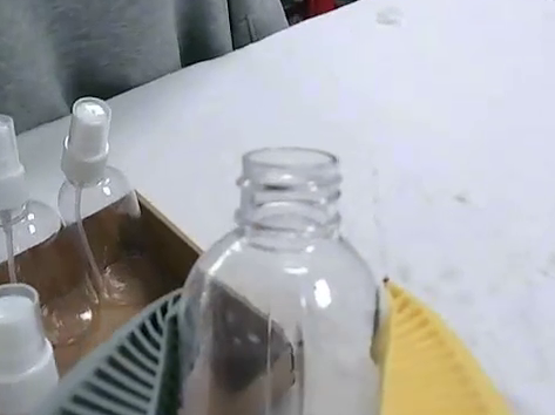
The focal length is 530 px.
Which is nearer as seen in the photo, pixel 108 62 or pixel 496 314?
pixel 496 314

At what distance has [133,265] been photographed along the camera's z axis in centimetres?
38.7

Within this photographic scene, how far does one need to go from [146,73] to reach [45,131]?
0.402 feet

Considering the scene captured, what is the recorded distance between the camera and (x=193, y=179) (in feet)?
1.465

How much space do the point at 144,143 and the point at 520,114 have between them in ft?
1.160

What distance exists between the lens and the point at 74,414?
0.274 ft

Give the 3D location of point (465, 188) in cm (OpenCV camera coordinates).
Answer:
(15.2, -1.6, 43.2)

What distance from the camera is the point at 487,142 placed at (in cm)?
47.5

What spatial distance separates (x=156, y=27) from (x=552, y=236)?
42.6 cm

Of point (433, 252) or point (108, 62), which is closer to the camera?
point (433, 252)

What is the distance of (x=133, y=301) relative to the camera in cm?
36.9

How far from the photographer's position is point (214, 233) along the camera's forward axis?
40.3cm

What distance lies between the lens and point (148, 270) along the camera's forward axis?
385 mm

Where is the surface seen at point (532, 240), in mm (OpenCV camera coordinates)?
(186, 24, 396)

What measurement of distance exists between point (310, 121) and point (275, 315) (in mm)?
414

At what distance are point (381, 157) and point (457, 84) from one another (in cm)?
14.5

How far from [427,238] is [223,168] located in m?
0.178

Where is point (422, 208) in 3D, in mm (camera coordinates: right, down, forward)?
(113, 0, 417)

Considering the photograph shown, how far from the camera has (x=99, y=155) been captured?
0.984 ft

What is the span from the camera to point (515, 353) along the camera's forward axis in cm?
33.3
